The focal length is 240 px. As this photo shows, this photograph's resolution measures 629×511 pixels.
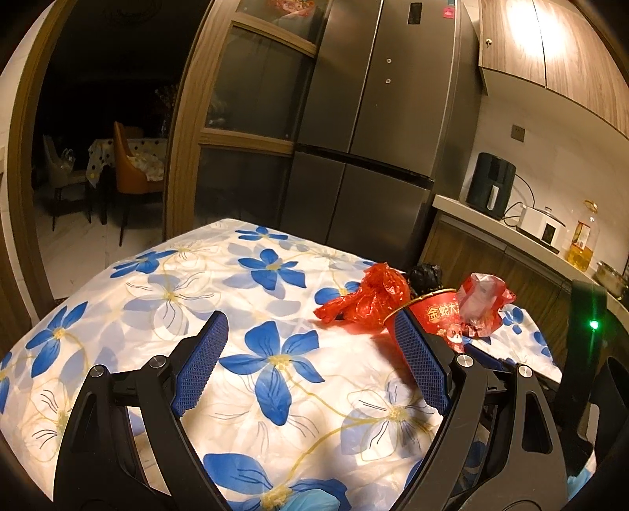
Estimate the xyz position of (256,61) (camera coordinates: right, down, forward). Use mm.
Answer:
(-262, -896, 849)

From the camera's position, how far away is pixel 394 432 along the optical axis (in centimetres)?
14.5

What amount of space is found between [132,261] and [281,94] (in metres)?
1.142

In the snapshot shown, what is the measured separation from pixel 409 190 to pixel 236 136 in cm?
76.8

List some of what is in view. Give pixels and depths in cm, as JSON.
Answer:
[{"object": "wooden counter", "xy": [495, 232], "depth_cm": 67.2}, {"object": "red paper cup", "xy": [436, 314], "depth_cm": 20.3}, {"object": "crumpled red plastic bag", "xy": [365, 300], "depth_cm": 25.2}, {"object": "steel refrigerator", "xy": [377, 130], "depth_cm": 81.7}]

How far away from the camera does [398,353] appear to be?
236mm

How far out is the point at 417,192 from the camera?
2.497 feet

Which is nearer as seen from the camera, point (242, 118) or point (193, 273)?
point (193, 273)

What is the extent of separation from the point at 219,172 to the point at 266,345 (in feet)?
3.273

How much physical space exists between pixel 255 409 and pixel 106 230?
2153 mm

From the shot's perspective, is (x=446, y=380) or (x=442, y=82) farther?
(x=442, y=82)

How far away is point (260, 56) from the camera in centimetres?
84.4

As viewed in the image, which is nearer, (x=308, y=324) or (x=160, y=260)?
(x=308, y=324)

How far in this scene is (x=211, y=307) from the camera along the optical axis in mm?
228

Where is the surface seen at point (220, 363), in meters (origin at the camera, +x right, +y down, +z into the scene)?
(-0.074, 0.092, 0.170)

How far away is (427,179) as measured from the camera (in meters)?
0.743

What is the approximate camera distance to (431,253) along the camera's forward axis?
2.890ft

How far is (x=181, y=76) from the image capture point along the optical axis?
679 mm
